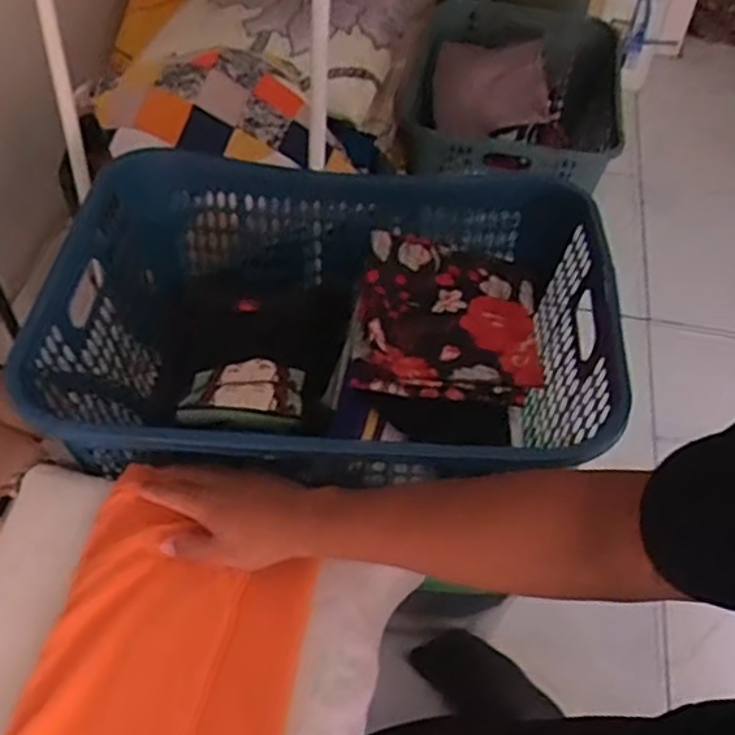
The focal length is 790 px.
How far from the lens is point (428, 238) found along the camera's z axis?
100.6 cm

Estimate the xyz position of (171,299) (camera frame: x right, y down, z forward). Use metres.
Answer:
(-0.245, -0.084, 1.000)

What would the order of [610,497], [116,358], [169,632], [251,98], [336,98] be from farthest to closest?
[336,98] > [251,98] > [116,358] > [169,632] > [610,497]

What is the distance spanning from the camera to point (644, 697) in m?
1.105

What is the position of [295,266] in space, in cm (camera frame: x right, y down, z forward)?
(-9.4, -13.3, 104.9)

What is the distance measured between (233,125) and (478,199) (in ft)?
1.327

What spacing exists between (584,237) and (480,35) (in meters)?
1.202

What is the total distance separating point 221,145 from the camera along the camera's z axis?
1.191m

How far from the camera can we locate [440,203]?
97.1 centimetres

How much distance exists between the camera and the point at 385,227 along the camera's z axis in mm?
1007

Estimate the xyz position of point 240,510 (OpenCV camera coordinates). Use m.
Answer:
(-0.104, 0.117, 0.642)

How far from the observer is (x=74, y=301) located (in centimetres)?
83.5

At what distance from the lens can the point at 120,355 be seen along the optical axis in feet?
3.019

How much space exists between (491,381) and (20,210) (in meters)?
0.775

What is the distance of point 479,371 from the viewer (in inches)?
34.27

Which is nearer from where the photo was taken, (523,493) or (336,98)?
(523,493)

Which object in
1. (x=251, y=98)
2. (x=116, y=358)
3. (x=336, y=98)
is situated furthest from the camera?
(x=336, y=98)

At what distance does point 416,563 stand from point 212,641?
17.1cm

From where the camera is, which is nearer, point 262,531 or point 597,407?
point 262,531

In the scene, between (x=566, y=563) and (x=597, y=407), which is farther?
(x=597, y=407)

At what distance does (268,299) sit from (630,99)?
1.908 metres

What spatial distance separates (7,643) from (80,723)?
0.111 meters

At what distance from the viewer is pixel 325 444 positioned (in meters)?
0.672
